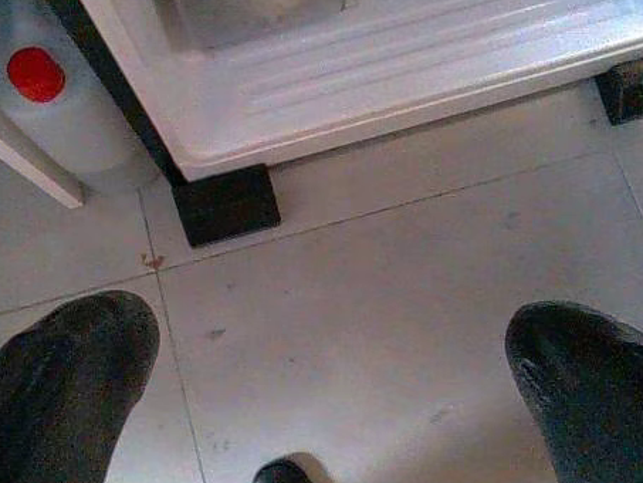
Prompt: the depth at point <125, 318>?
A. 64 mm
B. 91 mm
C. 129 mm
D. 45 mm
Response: B. 91 mm

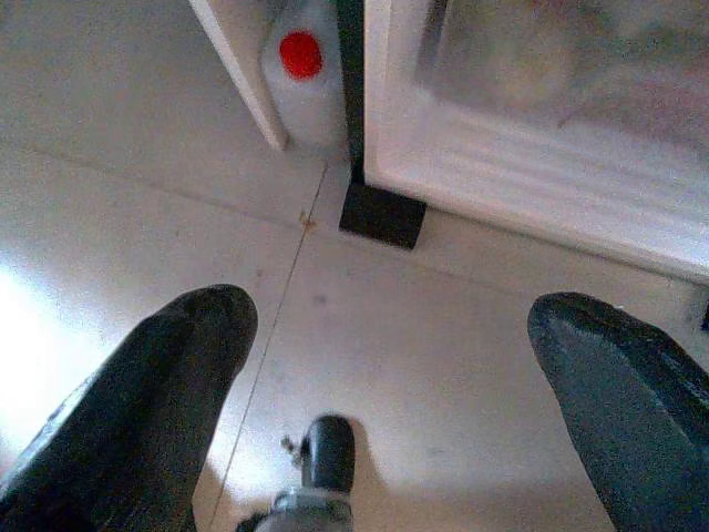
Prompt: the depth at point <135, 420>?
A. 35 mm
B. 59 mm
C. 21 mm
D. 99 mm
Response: B. 59 mm

